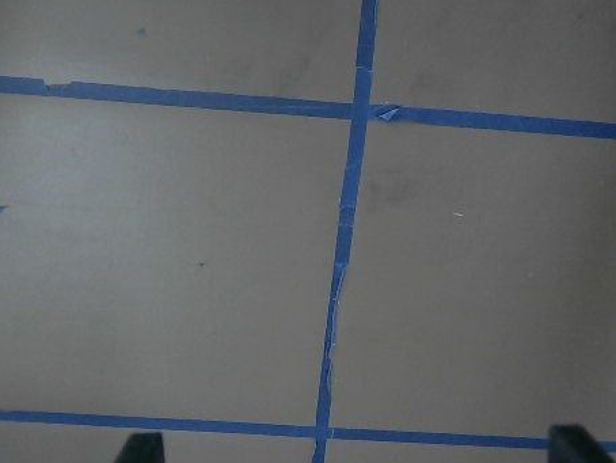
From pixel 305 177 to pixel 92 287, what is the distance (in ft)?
0.526

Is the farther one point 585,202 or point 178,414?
point 178,414

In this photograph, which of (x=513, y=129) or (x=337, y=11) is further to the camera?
(x=513, y=129)

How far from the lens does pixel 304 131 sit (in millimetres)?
386

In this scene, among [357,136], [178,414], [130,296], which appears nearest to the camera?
[357,136]

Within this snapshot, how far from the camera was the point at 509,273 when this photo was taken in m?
0.426

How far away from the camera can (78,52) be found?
0.363m

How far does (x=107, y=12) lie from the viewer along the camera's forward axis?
1.168 ft

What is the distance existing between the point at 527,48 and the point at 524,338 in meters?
0.199

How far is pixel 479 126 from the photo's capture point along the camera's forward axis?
38.8 centimetres

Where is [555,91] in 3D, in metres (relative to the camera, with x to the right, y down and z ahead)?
(0.151, -0.085, 0.382)

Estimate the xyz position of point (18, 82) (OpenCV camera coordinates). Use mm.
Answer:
(-171, -88, 368)

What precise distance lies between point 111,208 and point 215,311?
9.7cm

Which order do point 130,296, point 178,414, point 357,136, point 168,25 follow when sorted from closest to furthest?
point 168,25
point 357,136
point 130,296
point 178,414

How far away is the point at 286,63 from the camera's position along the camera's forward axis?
370mm

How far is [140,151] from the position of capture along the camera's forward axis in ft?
1.268

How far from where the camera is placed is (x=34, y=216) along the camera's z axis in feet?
1.310

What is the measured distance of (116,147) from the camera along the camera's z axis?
38.5 cm

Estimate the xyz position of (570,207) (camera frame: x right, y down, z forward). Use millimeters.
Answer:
(171, -16, 410)

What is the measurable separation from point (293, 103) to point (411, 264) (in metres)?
0.133

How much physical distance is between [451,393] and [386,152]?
187mm

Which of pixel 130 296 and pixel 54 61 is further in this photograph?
pixel 130 296

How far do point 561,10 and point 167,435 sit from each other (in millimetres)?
387
